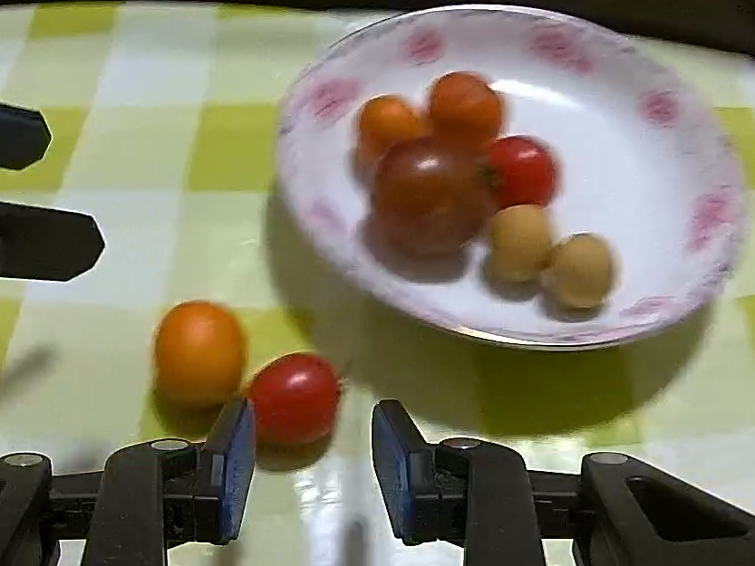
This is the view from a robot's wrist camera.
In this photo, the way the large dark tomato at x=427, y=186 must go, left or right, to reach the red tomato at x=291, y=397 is left.
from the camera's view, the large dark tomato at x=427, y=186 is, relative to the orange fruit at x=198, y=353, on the right.
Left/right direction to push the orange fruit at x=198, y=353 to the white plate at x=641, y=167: right.
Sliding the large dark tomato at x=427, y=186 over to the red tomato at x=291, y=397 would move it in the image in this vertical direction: down.
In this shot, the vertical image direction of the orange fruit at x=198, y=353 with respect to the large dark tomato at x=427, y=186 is down.
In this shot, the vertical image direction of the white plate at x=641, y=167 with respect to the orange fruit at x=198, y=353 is up.
